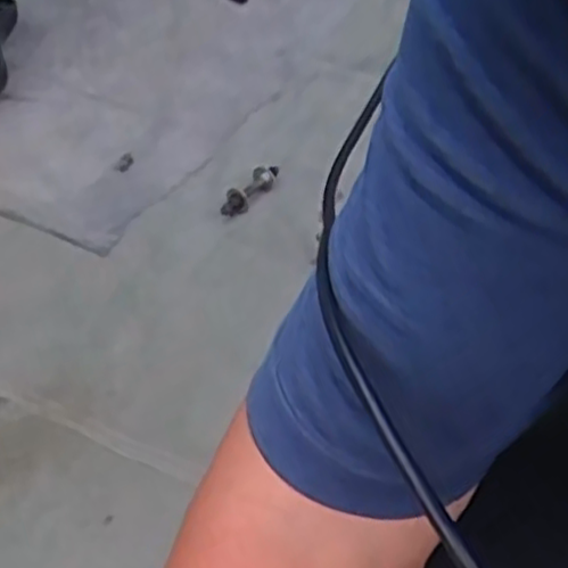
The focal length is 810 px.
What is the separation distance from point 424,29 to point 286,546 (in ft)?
0.540

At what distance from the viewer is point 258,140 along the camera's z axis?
1.261 meters

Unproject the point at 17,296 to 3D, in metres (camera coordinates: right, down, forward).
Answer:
(-0.359, 0.017, 1.077)

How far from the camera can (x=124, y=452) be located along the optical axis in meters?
0.909

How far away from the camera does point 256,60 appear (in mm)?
1349

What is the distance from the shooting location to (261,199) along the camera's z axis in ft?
3.762

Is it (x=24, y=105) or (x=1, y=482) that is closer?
(x=1, y=482)

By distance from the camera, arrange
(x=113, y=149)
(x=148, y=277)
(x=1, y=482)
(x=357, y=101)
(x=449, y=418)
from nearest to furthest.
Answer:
(x=449, y=418) → (x=1, y=482) → (x=148, y=277) → (x=113, y=149) → (x=357, y=101)

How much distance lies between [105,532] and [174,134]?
66.2cm

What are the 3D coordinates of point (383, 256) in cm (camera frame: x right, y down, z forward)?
(2.8, -0.8, 23.5)

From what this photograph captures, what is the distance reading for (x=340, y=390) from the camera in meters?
0.250

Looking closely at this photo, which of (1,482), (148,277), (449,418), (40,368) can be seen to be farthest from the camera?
(148,277)

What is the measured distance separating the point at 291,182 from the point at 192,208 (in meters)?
0.147

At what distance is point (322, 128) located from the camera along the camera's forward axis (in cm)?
129.8

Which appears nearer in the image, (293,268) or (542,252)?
(542,252)

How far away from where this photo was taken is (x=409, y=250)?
228mm

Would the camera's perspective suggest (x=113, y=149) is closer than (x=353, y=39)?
Yes

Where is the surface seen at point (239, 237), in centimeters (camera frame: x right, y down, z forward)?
(-6.2, -6.5, 112.3)

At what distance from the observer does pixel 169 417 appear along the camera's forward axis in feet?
3.113

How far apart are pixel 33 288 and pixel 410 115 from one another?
920 mm

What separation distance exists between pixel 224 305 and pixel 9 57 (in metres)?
0.524

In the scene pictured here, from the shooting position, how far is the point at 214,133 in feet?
4.296

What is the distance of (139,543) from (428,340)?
68.4 centimetres
